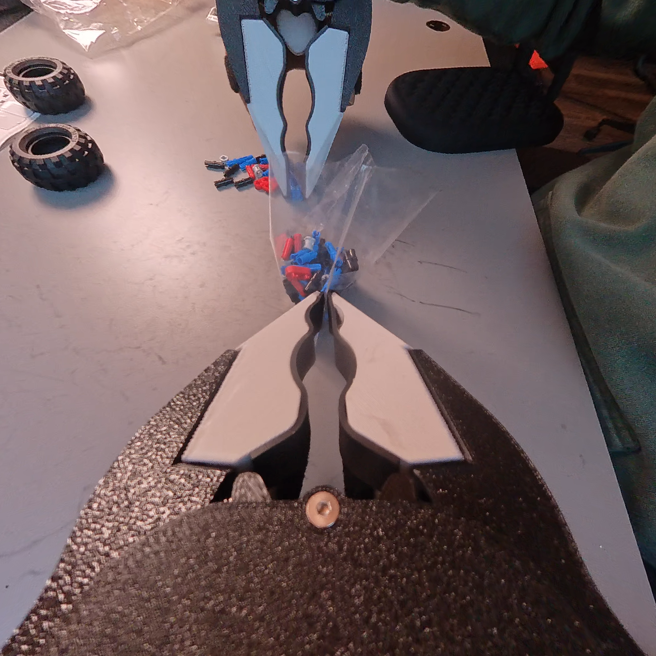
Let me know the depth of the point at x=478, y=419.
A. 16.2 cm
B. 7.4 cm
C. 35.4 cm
B
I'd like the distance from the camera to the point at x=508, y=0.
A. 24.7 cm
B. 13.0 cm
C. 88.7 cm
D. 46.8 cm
A
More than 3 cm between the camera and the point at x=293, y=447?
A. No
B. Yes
B
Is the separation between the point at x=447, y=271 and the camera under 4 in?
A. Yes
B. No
B
